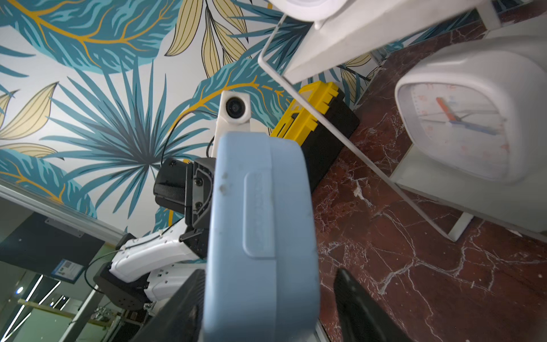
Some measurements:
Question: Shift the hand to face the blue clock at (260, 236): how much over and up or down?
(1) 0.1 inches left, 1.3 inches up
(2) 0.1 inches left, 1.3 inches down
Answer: (1) 0.1 inches left, 1.3 inches up

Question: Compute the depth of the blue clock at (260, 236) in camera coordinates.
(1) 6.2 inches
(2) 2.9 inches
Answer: (2) 2.9 inches

